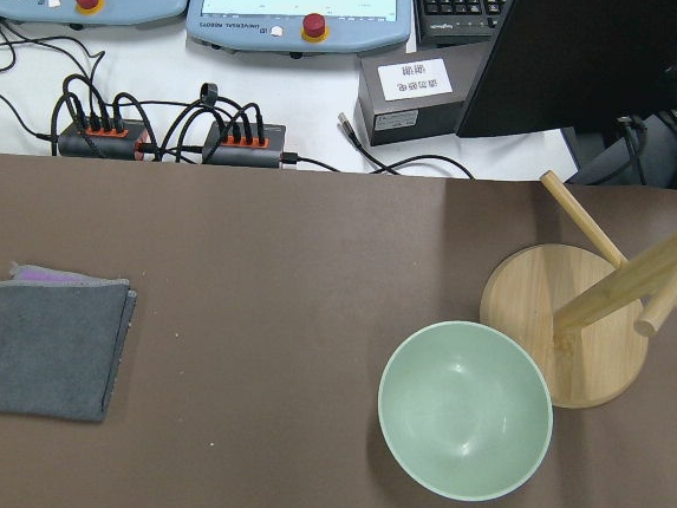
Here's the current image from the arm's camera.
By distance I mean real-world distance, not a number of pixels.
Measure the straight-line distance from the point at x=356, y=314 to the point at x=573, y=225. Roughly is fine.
~9 inches
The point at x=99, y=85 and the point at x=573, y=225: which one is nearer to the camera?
The point at x=573, y=225
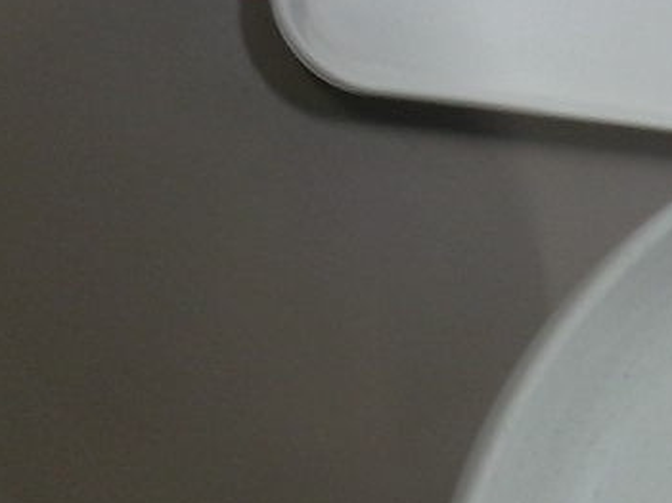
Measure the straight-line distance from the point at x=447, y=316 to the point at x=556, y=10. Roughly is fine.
~5 inches
